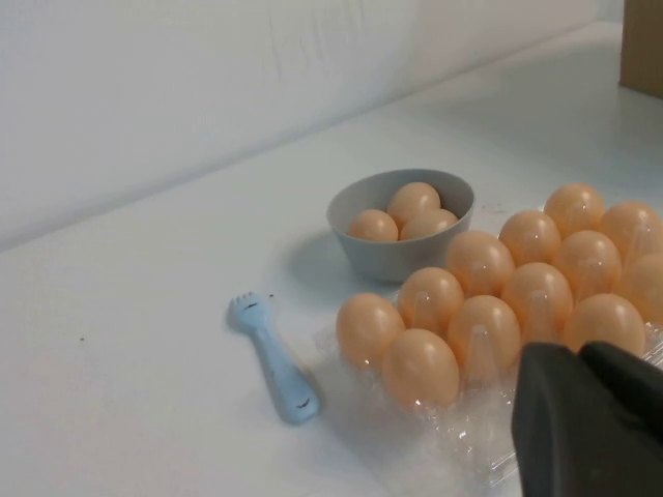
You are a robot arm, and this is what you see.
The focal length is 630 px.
* **farther of the spot at (578, 363) and the spot at (433, 63):** spot at (433, 63)
* **depth of the spot at (18, 47) (millimeters):** 656
* **distance from the spot at (191, 218) to the spot at (18, 47) (millimeters):** 247
